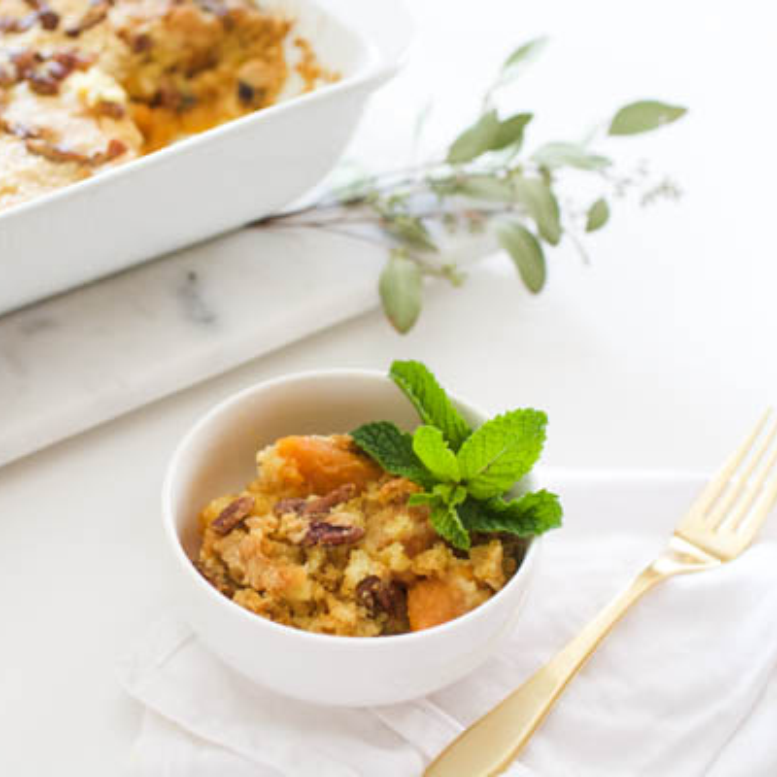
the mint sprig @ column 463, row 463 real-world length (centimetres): 6.7
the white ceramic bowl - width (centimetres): 10.4
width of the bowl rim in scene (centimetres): 10.0
